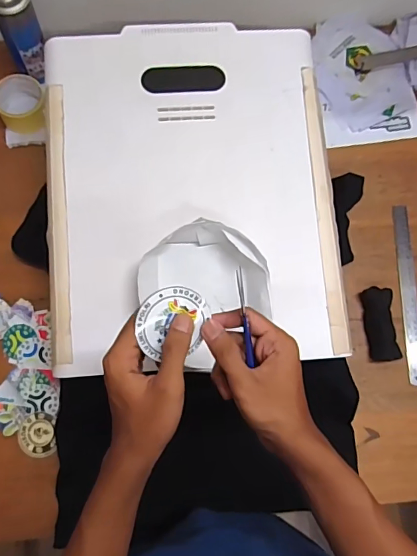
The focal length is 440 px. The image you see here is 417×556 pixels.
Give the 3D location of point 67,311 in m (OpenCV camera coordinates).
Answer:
(-0.189, 0.045, 0.580)

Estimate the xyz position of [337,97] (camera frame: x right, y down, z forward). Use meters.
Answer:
(0.244, -0.341, 0.891)

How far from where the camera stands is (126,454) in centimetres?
35.1

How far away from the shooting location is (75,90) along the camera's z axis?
657 millimetres

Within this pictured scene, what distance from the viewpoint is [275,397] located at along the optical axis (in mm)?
368

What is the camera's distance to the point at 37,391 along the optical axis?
0.695m

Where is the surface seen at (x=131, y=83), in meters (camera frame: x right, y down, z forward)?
(-0.114, -0.282, 0.668)

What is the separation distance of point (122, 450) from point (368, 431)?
1.710 ft

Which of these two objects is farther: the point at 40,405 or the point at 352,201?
the point at 352,201

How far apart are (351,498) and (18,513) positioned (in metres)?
0.521

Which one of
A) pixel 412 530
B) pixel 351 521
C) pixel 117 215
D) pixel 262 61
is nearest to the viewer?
pixel 351 521

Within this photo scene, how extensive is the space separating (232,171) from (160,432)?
42.3 cm

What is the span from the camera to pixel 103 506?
342mm

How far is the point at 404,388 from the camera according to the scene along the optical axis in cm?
75.6

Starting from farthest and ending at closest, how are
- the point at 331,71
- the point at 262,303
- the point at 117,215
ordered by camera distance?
the point at 331,71 → the point at 117,215 → the point at 262,303

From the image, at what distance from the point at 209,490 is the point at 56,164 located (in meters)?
0.556

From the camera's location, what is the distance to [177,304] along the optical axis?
0.373 metres

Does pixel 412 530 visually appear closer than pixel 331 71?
No

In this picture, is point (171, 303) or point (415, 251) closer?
point (171, 303)

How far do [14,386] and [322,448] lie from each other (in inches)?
20.78

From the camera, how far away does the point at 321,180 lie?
655 mm

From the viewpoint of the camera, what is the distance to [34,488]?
2.116ft

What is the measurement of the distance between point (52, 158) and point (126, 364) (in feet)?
1.294
